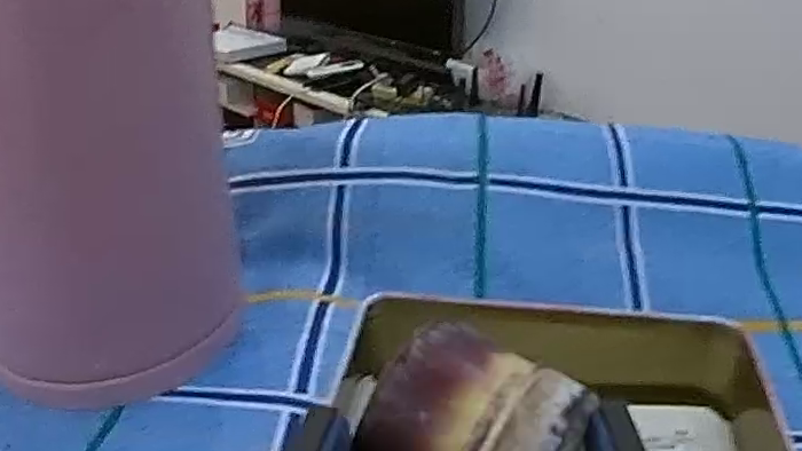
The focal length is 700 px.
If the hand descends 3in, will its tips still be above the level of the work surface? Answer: Yep
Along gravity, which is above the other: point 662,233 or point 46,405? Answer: Point 662,233
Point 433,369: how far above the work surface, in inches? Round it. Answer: 5in
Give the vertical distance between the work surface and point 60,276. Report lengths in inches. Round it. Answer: 2in
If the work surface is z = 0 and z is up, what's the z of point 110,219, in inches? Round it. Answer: 3in
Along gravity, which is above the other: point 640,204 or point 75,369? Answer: Point 640,204
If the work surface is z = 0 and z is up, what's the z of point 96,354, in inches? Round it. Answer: 1in
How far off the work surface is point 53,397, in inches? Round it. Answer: 0in
